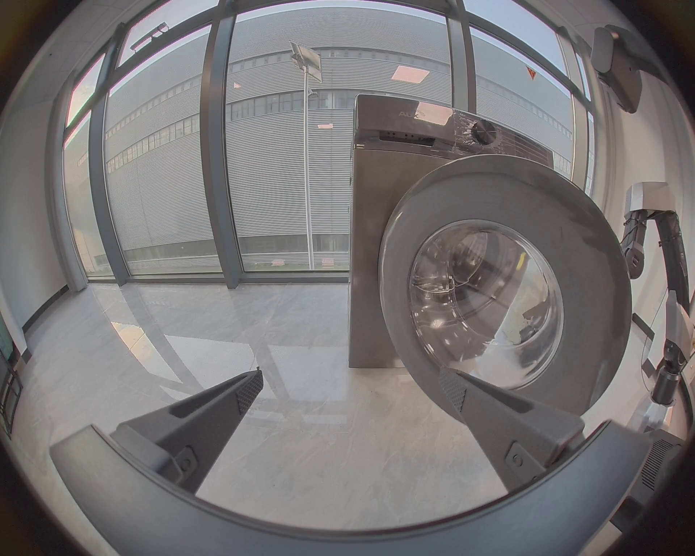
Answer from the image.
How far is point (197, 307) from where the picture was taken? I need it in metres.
About 0.989 metres.
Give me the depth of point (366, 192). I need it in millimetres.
About 389 millimetres.
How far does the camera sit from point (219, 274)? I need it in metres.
About 1.266 metres.
